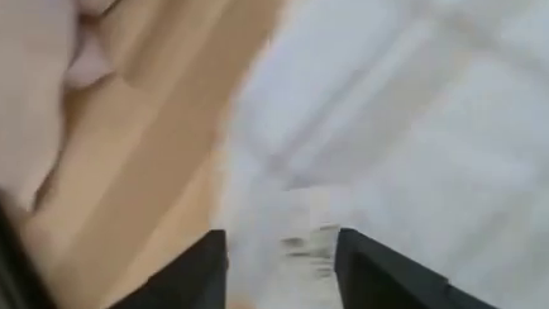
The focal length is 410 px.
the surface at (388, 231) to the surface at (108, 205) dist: 15.8 centimeters
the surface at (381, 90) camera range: 17.2 centimeters
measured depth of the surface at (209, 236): 9.7 centimeters
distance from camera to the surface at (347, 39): 18.1 centimeters
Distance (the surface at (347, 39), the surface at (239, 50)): 5.3 centimeters
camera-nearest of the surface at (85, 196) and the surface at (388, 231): The surface at (388, 231)
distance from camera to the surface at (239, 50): 20.4 centimeters
